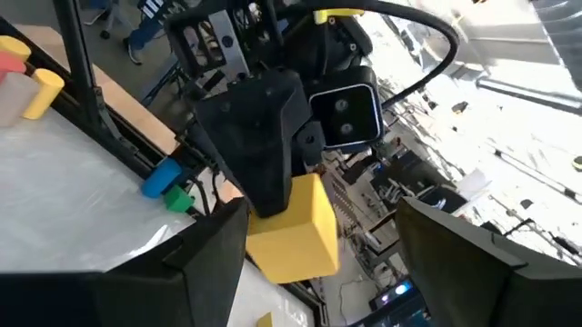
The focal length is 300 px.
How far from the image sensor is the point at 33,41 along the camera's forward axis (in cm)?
47.2

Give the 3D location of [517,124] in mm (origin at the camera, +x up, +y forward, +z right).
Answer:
(497, 3762, 2919)

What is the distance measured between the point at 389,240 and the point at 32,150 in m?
4.722

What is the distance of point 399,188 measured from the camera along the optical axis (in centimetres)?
430.9

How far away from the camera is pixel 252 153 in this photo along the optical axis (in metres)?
0.146

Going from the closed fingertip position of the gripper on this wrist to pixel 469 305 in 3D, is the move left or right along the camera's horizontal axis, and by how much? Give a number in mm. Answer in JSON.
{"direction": "right", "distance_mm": 31}

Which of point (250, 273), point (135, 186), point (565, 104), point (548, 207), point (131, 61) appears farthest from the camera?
point (548, 207)

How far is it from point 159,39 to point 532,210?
181.71 inches

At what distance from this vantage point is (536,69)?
3343 millimetres

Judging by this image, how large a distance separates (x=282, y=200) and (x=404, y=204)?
0.049 m

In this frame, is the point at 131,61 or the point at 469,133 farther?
the point at 469,133

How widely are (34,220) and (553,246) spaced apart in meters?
4.563

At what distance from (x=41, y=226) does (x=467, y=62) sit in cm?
498.4

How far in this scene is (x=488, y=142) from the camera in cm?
402.7

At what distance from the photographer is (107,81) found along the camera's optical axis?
56.2 cm

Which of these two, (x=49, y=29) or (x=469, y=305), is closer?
(x=469, y=305)

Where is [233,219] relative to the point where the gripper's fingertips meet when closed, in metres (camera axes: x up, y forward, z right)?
(0.002, -0.023, -0.027)

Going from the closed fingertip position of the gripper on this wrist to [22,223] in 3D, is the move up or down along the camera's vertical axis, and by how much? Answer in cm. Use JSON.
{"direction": "down", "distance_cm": 4.1}

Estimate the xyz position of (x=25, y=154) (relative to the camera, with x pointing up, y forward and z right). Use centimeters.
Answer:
(1.0, 33.9, -30.7)

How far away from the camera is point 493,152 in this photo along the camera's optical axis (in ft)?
12.734

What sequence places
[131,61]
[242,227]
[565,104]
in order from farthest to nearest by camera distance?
[565,104] > [131,61] > [242,227]

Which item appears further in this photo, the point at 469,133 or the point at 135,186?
the point at 469,133

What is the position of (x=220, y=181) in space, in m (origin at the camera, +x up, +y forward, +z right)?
(-0.035, 0.593, -0.140)

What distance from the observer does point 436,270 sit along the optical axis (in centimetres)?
8.1

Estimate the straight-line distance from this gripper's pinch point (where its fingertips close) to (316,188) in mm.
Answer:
25

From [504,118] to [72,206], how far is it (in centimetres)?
471.6

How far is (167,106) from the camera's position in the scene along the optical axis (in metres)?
2.357
